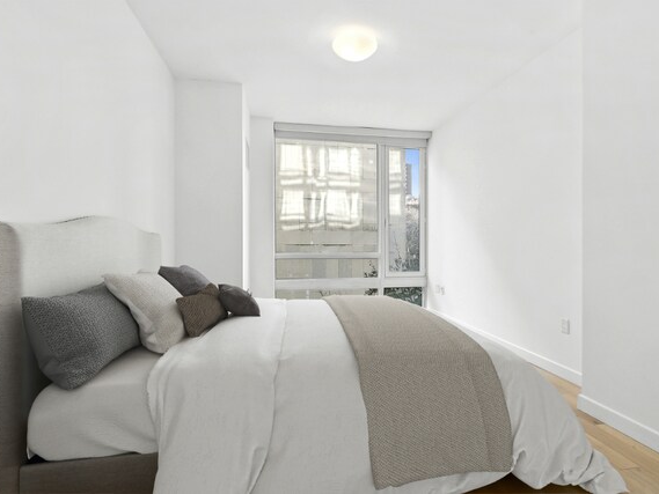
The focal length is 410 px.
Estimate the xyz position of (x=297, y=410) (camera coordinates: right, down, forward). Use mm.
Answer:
(-114, 578, 1466)

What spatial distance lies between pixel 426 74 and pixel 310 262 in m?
2.74

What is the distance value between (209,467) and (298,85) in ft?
11.8

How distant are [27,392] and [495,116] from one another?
4227 millimetres

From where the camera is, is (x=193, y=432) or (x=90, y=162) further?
(x=90, y=162)

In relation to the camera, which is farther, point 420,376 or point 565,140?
point 565,140

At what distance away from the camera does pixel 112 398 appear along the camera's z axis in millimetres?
1426

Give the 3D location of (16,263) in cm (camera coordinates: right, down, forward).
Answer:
(-112, 6, 150)

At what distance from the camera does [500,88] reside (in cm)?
401

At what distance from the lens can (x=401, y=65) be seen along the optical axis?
362cm

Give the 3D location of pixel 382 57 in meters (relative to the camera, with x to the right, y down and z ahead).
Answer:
(0.45, -1.60, 3.48)

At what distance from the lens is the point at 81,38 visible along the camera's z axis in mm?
2102

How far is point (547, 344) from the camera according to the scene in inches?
132

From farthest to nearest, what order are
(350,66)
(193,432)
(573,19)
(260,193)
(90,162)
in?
(260,193), (350,66), (573,19), (90,162), (193,432)

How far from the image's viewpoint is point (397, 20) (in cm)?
289

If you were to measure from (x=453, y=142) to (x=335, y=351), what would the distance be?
4.02m

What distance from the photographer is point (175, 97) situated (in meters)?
3.89

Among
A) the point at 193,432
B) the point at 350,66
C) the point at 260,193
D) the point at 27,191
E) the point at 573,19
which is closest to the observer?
the point at 193,432

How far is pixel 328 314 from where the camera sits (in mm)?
2434

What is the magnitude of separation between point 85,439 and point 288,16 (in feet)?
8.98

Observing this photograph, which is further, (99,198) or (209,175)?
(209,175)

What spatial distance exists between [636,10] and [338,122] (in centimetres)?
342

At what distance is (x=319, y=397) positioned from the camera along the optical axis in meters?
1.49
